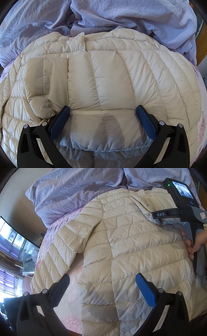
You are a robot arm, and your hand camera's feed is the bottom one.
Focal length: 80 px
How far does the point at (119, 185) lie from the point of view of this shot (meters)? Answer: 0.279 m
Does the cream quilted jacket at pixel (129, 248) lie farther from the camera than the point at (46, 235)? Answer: no
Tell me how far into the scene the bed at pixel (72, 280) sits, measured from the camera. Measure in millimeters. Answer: 200 mm
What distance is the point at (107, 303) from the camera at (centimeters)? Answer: 12.5 cm
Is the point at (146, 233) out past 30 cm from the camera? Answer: no
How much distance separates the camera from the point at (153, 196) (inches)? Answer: 8.6 in
